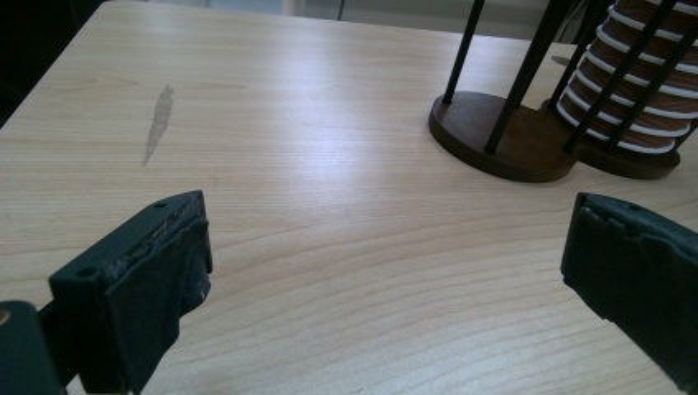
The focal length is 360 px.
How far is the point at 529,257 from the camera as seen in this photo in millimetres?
179

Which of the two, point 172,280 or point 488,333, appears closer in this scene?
point 172,280

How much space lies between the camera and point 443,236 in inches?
7.12

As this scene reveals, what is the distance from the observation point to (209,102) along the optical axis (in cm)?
24.3

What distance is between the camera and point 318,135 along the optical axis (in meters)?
0.233

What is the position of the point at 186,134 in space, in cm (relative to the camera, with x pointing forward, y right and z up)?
(21.1, -9.6, 3.8)

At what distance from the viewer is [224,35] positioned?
1.124 ft

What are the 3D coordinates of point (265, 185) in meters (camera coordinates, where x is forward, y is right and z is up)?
(0.188, -0.044, 0.007)

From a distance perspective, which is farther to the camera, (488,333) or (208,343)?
(488,333)

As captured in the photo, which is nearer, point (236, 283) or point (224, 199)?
point (236, 283)

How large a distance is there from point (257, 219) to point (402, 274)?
7.1 centimetres

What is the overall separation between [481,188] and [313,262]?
0.120 meters

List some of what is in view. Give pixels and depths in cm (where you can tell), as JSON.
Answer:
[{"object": "faint grey scuff", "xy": [157, 124], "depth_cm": 21.4}, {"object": "holder", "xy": [502, 135]}]

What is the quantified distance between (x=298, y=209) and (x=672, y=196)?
0.261m

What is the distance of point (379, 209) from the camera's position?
0.617 feet

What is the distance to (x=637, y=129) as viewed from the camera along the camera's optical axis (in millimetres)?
244

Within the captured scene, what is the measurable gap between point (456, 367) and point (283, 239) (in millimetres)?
87

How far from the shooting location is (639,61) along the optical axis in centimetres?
22.8
